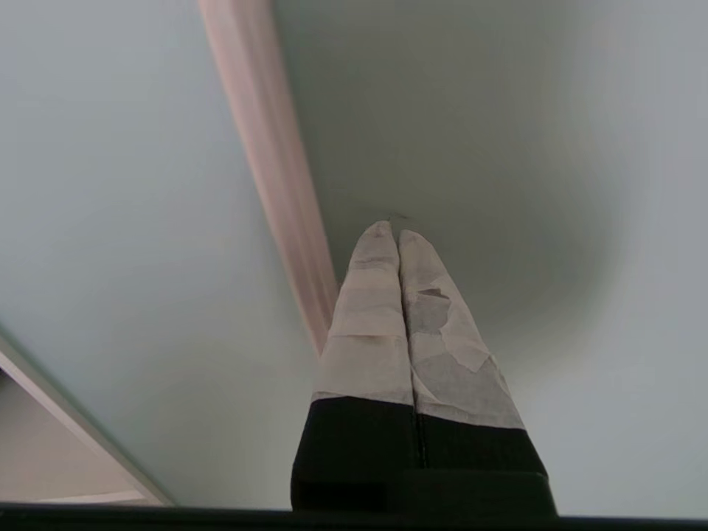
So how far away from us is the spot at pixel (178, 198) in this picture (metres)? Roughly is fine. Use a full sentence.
Measured from the camera, the spot at pixel (178, 198) is 0.16 m away.
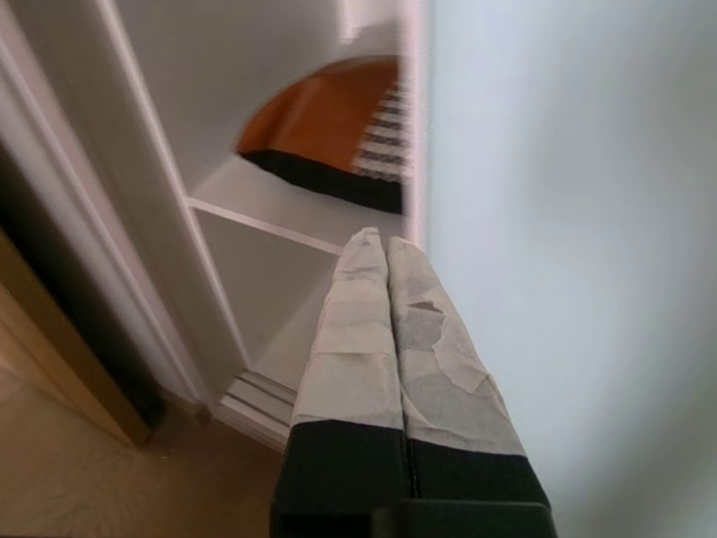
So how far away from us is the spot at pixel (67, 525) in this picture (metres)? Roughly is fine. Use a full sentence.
Measured from the camera, the spot at pixel (67, 525) is 0.98 m away.
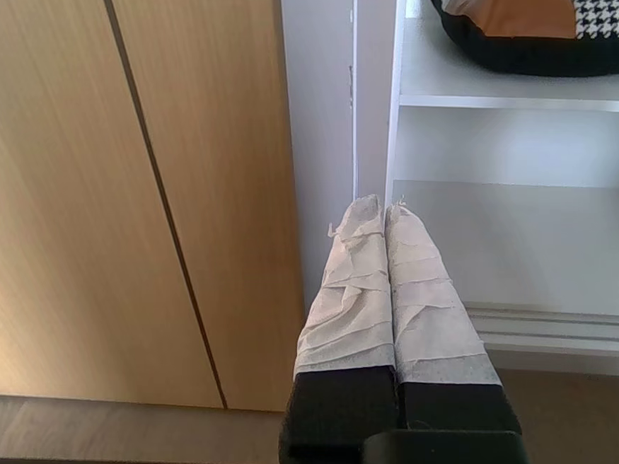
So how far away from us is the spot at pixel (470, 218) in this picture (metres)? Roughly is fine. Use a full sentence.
Measured from the camera, the spot at pixel (470, 218) is 1.22 m away.
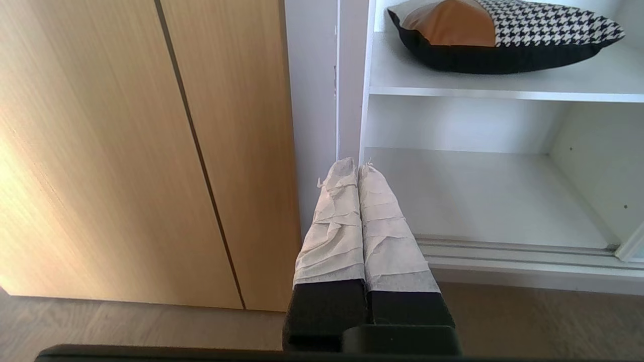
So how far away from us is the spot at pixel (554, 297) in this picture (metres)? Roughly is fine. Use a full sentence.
Measured from the camera, the spot at pixel (554, 297) is 0.93 m away.
